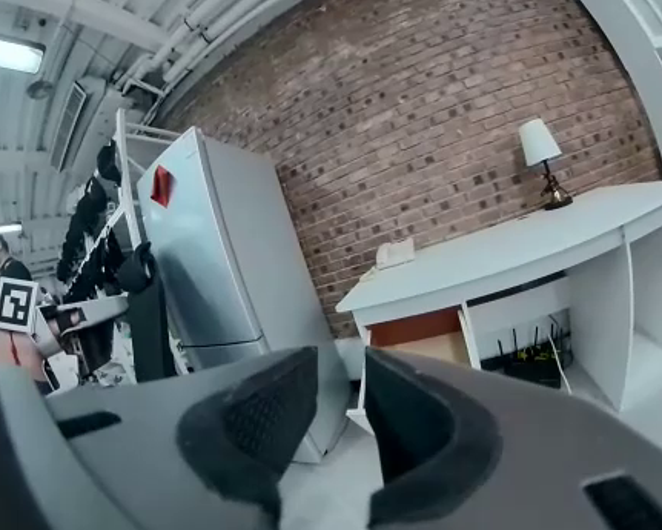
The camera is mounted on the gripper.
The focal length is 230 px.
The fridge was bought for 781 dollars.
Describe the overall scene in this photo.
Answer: A dark gripper fills the foreground of an indoor space with a brick wall. A tall fridge stands on the left, and a white desk with a lamp on it is on the right. Dark items hang from a white frame beyond the fridge, and a person is partly visible at the left edge.
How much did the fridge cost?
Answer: 781 dollars
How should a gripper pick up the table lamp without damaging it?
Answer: Grip it gently by its dark stem or base rather than by the shade, and keep it upright.
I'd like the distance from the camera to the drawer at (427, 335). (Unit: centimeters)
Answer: roughly 71.0 cm
